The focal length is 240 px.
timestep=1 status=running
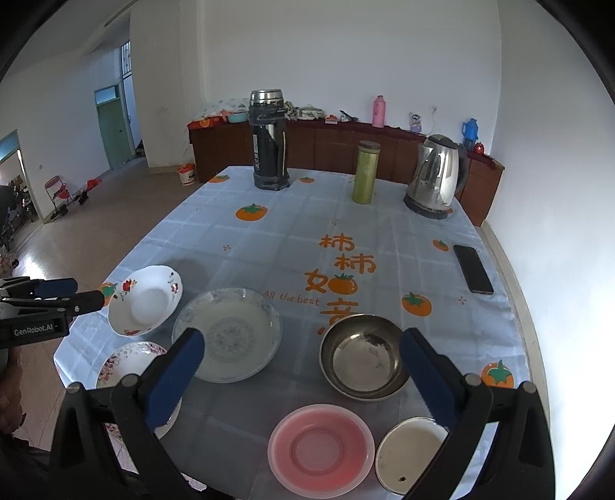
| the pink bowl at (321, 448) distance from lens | 23.1 cm |
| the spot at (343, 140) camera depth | 208.2 cm |
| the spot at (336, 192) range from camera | 73.4 cm |
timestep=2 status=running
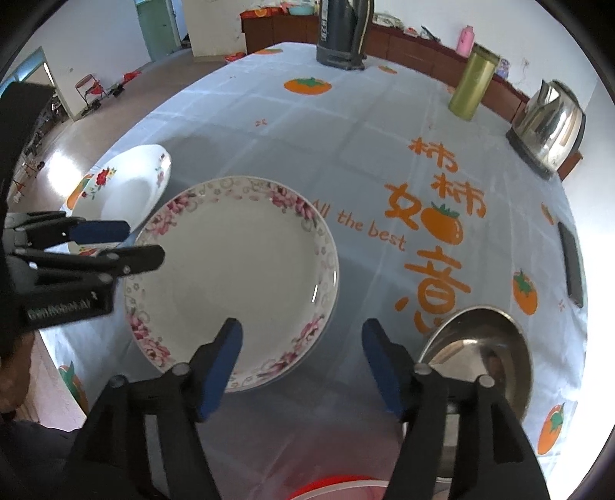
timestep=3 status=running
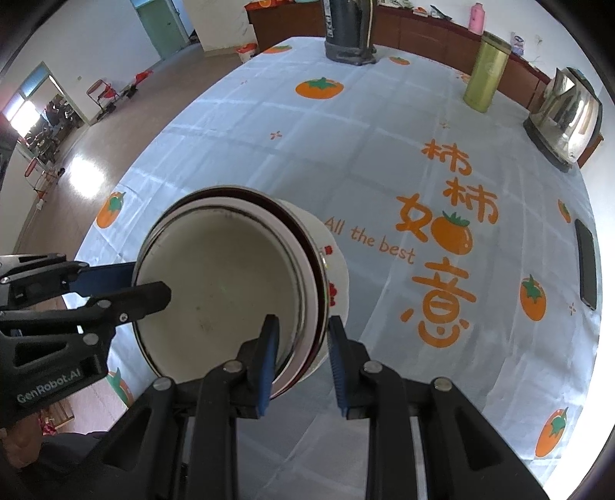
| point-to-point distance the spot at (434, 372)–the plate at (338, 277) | 13.7 cm |
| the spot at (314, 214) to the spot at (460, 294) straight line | 18.2 cm |
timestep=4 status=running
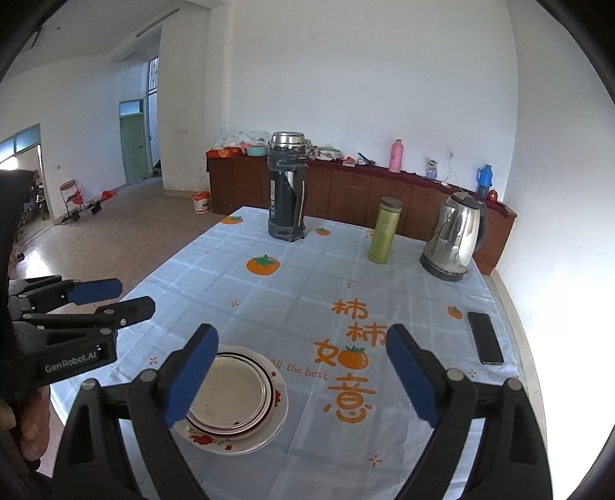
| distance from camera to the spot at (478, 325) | 44.1 cm |
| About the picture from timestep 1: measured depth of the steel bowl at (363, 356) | 30.5 cm |
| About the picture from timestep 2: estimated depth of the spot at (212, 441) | 14.2 cm |
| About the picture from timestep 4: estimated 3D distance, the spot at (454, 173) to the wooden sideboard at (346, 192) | 130.0 cm |
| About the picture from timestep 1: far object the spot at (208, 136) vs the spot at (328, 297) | the spot at (208, 136) |
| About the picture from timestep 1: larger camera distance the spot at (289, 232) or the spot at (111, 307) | the spot at (289, 232) |
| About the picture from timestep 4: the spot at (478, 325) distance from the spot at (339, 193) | 207.2 cm |
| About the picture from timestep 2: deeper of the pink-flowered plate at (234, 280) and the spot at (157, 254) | the pink-flowered plate at (234, 280) |
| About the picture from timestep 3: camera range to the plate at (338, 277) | 18.8 cm |
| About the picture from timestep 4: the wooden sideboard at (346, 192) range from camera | 229.4 cm |
